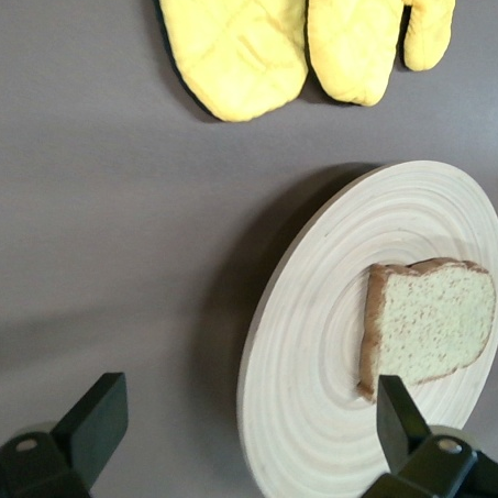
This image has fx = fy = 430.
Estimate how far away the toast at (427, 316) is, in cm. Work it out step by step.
Physical size ≈ 11.2 cm
Edge pixels: (423, 383), (432, 258)
Size in pixels = √((432 - 423)² + (383 - 258)²) = 125 px
Depth = focal length · physical size / size in pixels = 430 · 11.2 / 125 = 38.5 cm
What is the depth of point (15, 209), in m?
0.205
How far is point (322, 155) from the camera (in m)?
0.309
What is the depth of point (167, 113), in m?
0.238
